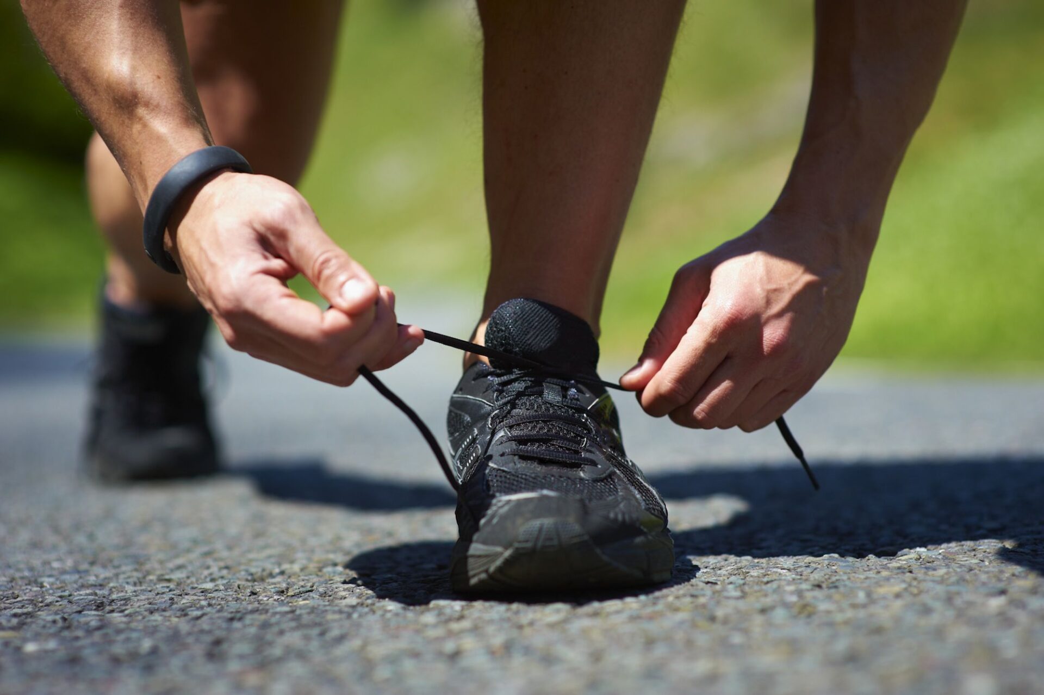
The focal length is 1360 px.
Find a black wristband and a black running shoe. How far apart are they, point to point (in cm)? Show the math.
Black wristband: at (175, 192), depth: about 64.2 cm
Black running shoe: at (547, 469), depth: about 69.2 cm
Difference in the image plane: about 22.2 cm
Depth difference = 69.2 - 64.2 = 5.0 cm
Distance = sqrt(difference in the image plane^2 + depth difference^2) = sqrt(22.2^2 + 5.0^2) = 22.8 cm
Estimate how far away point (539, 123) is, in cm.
78.4
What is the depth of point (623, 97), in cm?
77.7
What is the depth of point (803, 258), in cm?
73.5
